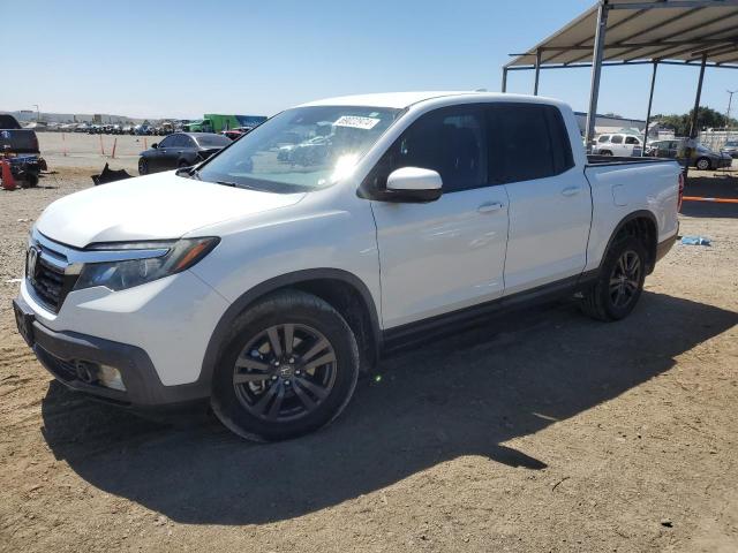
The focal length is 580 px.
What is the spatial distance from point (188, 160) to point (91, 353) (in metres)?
14.9

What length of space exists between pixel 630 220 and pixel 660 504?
9.30 ft

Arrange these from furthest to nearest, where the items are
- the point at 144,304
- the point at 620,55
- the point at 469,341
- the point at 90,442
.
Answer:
the point at 620,55
the point at 469,341
the point at 90,442
the point at 144,304

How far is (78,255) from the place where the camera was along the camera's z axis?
2.77 m

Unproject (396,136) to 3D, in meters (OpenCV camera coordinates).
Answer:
(0.16, -0.82, 3.43)

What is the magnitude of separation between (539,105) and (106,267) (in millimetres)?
3262

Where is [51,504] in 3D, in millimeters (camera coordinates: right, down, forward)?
(-1451, 1040, 2666)

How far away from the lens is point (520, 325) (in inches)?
204

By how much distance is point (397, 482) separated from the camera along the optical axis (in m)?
2.87

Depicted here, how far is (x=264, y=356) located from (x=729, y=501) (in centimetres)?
236

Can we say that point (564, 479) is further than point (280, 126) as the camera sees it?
No

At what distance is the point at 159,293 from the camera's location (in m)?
2.62

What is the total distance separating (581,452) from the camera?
124 inches

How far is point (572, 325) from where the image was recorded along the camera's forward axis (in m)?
5.19

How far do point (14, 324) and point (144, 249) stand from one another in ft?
9.14

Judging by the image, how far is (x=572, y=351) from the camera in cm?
460

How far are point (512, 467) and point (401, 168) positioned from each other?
1702 mm

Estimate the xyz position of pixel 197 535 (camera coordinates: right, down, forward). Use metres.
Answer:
(-0.73, 1.11, 2.49)

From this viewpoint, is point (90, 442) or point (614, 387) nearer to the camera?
point (90, 442)

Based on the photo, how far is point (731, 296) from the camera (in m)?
6.15

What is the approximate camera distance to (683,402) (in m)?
3.79

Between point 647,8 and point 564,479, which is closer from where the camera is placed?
point 564,479

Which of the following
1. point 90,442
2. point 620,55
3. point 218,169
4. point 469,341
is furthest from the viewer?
point 620,55
